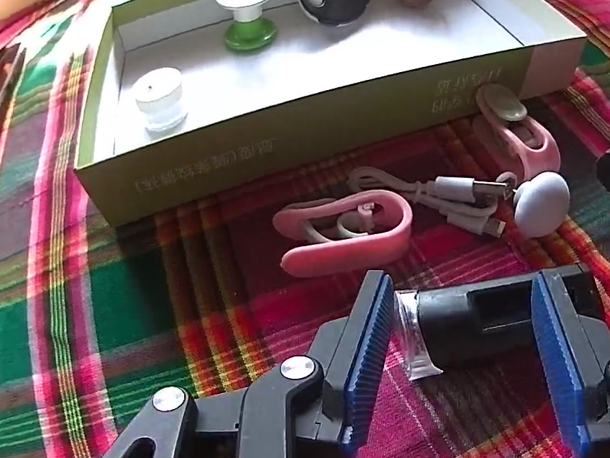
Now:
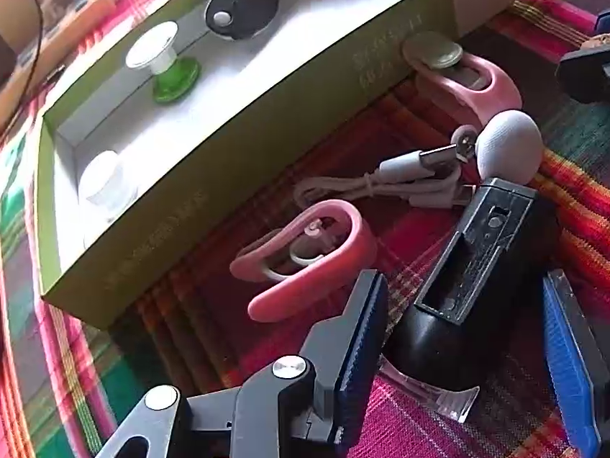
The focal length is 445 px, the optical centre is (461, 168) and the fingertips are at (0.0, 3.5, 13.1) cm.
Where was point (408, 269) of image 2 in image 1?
[430, 270]
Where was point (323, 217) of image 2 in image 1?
[376, 203]
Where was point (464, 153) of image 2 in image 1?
[507, 194]
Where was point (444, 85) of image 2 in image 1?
[504, 134]
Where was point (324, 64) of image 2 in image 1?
[411, 80]
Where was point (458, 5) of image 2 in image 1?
[529, 74]
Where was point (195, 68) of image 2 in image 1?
[272, 31]
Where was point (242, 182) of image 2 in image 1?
[304, 148]
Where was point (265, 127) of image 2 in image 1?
[339, 112]
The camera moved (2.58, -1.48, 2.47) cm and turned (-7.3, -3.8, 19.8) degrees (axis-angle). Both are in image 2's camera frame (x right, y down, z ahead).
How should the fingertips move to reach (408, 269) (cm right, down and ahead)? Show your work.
Same point in image 1: (430, 270)
Lens distortion: small
Corrected for the turn = (430, 270) rotated by (7.3, 3.8, -19.8) degrees = (485, 212)
Parallax in x = 485 - 408 = 77 px
Pixels from centre = 485 - 461 = 24 px
Depth = (focal length · move right - pixels from centre · move ahead) / parallax = (445 · 2.58 - 24 · 2.47) / 77 = (1148.1 - 59.28) / 77 = 1088.82 / 77 = 14.1 cm
Right of the camera = (x - centre x) · depth / focal length = (408 - 461) · 14.1 / 445 = -1.7 cm
Down from the camera = (y - centre y) · depth / focal length = (269 - 168) · 14.1 / 445 = 3.2 cm
Offset = (right, down, depth) - fingertips = (-1.7, 3.2, 14.1) - (0.0, 3.5, 13.1) = (-1.7, -0.3, 1.0) cm
Between the fingers? maybe
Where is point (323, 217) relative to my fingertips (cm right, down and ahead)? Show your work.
Same point in image 1: (376, 203)
Lens distortion: small
Corrected for the turn = (376, 203) rotated by (7.3, 3.8, -19.8) degrees = (413, 169)
Parallax in x = 413 - 323 = 90 px
Pixels from centre = 413 - 461 = -48 px
Depth = (focal length · move right - pixels from centre · move ahead) / parallax = (445 · 2.58 - (-48) · 2.47) / 90 = (1148.1 - (-118.56)) / 90 = 1266.66 / 90 = 14.1 cm
Right of the camera ≈ -4.6 cm
Down from the camera ≈ 1.6 cm
Offset = (right, down, depth) - fingertips = (-4.6, 1.6, 14.1) - (0.0, 3.5, 13.1) = (-4.6, -1.9, 1.0) cm
Between the fingers? no
